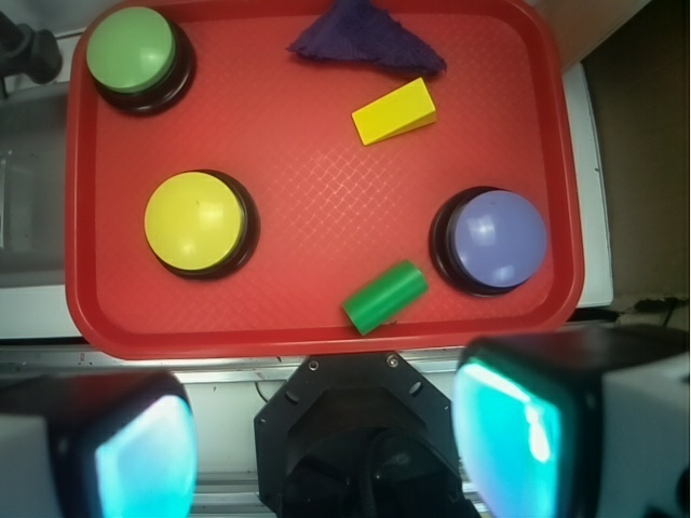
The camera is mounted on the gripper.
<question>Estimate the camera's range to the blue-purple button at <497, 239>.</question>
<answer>about 10 inches</answer>
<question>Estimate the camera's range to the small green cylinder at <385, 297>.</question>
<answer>about 10 inches</answer>
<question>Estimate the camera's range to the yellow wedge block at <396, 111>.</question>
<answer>about 11 inches</answer>
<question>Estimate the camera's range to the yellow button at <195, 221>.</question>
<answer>about 10 inches</answer>
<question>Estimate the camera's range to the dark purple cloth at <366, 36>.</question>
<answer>about 11 inches</answer>
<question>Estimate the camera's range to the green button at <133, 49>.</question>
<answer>about 10 inches</answer>
